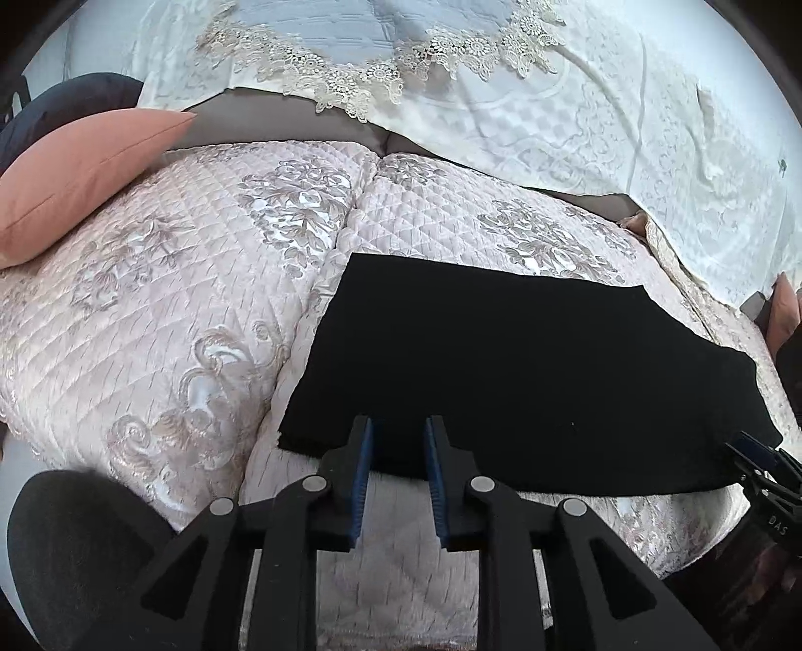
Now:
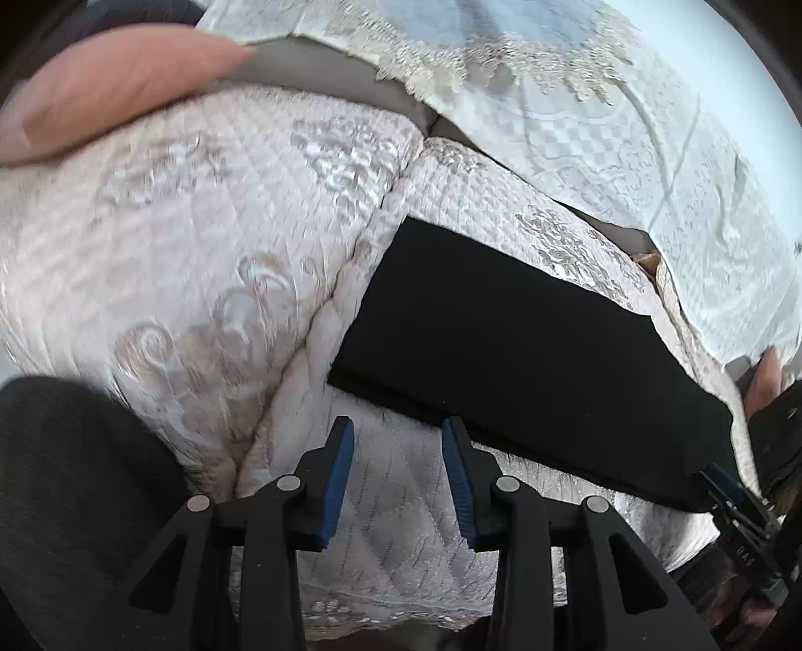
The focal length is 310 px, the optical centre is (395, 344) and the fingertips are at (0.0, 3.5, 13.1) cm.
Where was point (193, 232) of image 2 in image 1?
[153, 323]
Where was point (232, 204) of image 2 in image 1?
[184, 287]
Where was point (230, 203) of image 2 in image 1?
[182, 286]
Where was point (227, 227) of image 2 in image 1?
[180, 313]
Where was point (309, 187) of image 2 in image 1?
[255, 249]
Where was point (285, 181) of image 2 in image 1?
[232, 249]
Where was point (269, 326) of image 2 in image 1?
[232, 397]
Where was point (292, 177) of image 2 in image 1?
[238, 243]
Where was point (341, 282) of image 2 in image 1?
[296, 339]
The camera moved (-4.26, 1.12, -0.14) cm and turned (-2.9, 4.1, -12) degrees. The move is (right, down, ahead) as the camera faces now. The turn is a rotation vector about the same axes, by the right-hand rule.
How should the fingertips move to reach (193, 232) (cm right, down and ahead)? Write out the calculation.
In image 1: (153, 323)
Lens distortion: too large to triangulate
Estimated depth ≈ 14.5 cm
Right of the camera ≈ -11.9 cm
Down from the camera ≈ -6.6 cm
Offset = (right, down, depth) − fingertips = (-11.9, -6.6, 14.5) − (0.0, 3.5, 13.1) = (-11.9, -10.1, 1.4) cm
If I closed now, would that point be between the fingertips? no
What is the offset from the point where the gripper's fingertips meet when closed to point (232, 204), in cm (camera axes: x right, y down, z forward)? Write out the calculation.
In image 1: (184, 287)
Lens distortion: too large to triangulate
Estimated depth ≈ 17.0 cm
Right of the camera ≈ -10.9 cm
Down from the camera ≈ -9.3 cm
Offset = (right, down, depth) − fingertips = (-10.9, -9.3, 17.0) − (0.0, 3.5, 13.1) = (-10.9, -12.8, 3.9) cm
If I closed now, would that point be between the fingertips? no
